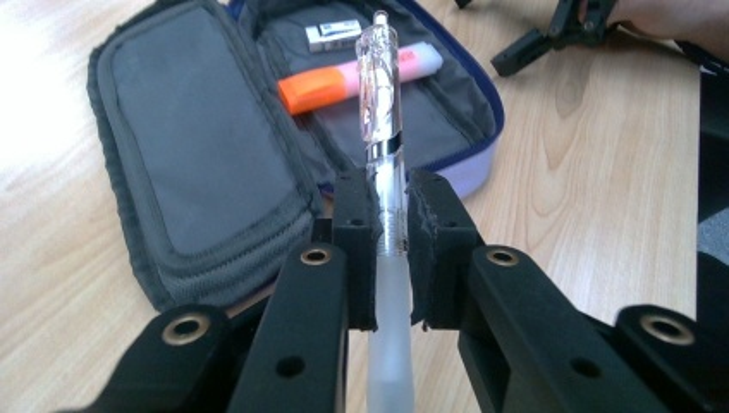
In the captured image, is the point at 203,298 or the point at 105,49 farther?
the point at 105,49

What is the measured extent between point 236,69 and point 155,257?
0.396 feet

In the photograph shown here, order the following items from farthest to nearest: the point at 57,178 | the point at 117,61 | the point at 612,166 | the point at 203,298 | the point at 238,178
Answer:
the point at 612,166 > the point at 117,61 > the point at 57,178 > the point at 238,178 > the point at 203,298

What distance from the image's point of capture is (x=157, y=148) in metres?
0.216

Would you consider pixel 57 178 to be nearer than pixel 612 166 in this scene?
Yes

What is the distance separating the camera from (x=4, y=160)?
22.6cm

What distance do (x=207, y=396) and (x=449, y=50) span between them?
0.938 ft

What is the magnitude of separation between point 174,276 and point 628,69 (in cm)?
39.3

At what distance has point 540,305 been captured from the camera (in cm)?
6.2

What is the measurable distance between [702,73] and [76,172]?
1.707 feet

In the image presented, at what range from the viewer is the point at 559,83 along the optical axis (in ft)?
1.020

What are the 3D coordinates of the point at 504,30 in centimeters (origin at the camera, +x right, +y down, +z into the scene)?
(12.9, -16.3, 34.3)

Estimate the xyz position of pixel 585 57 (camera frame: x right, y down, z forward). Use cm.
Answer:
(19.8, -13.4, 33.2)

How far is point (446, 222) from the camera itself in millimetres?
82

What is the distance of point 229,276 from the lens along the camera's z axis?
18.2cm

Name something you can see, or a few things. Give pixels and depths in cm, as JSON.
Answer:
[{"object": "highlighter", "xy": [329, 86], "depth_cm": 24.4}, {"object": "pen", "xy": [384, 162], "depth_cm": 10.4}]

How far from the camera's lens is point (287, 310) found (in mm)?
62

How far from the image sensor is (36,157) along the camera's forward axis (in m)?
0.229
